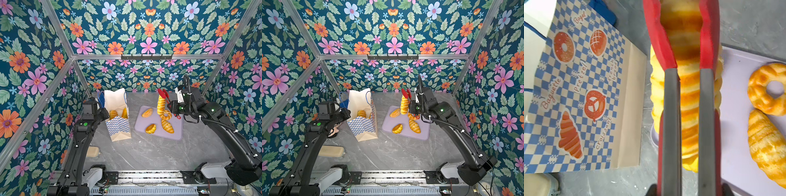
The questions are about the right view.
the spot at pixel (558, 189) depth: 596 millimeters
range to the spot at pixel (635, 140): 484 millimeters
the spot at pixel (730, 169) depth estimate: 384 millimeters
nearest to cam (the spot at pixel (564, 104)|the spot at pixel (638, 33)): The spot at pixel (564, 104)
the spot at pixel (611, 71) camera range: 428 millimeters
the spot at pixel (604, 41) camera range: 417 millimeters
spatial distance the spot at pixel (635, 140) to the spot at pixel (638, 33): 303 millimeters
